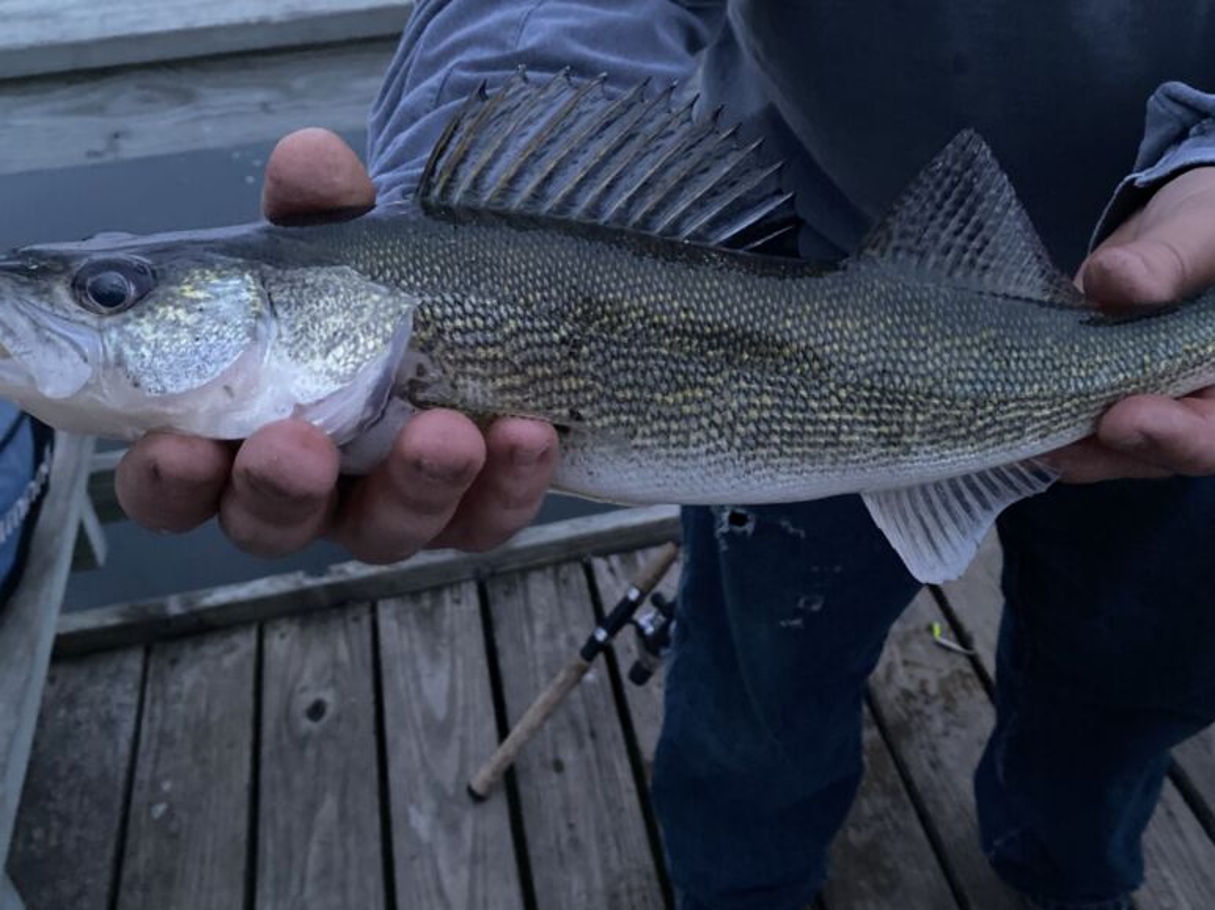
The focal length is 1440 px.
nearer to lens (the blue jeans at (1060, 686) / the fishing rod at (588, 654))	the blue jeans
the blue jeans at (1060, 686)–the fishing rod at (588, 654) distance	18.4 in
